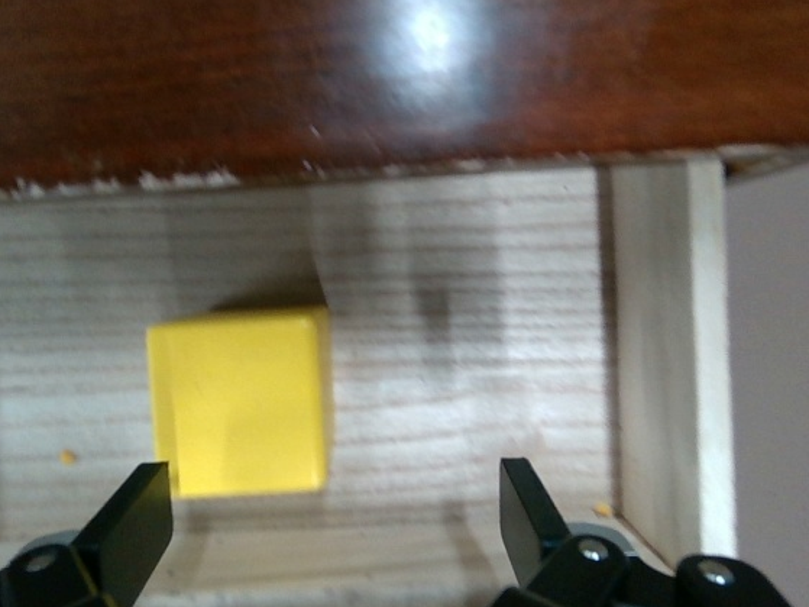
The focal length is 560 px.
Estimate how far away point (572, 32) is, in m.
0.121
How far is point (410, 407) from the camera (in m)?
0.207
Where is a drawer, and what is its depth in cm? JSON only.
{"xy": [485, 352], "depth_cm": 20.7}
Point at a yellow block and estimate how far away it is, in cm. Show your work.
Pixel: (239, 403)
Endpoints: (236, 310), (247, 494)
Size in the image = sqrt((247 - 236)**2 + (494 - 310)**2) = 184 px
Real size ~ 5.2 cm
Distance from the camera = focal length * real size / size in the image = 560 * 5.2 / 184 = 15.8 cm
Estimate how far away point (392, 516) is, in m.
0.206
